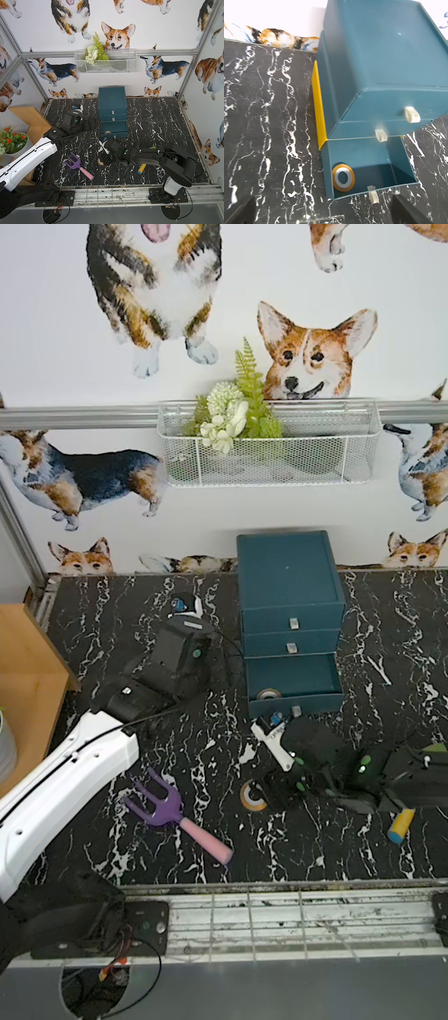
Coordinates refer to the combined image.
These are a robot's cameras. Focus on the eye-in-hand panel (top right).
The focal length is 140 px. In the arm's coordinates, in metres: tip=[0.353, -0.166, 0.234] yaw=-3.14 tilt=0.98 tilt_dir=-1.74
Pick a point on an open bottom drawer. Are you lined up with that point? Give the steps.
Open bottom drawer: at (358, 155)
Going straight down, the gripper lands at: (296, 202)
Error right in the picture ≈ 0.142 m
Error up in the picture ≈ 0.096 m
Picture right, in the arm's axes = (cos(yaw), sin(yaw)) = (cos(-3.14), sin(-3.14)) = (-1.000, -0.002)
Picture up, in the arm's axes = (-sin(yaw), cos(yaw)) = (0.002, -1.000)
Move = error right × picture right + error up × picture up = 0.142 × (-1.000, -0.002) + 0.096 × (0.002, -1.000) = (-0.142, -0.096) m
New position = tip + move = (0.353, -0.166) + (-0.142, -0.096) = (0.211, -0.262) m
Distance to move = √((-0.142)² + (-0.096)²) = 0.171 m
Lined up (within 0.02 m)? 0.171 ≥ 0.02, so no
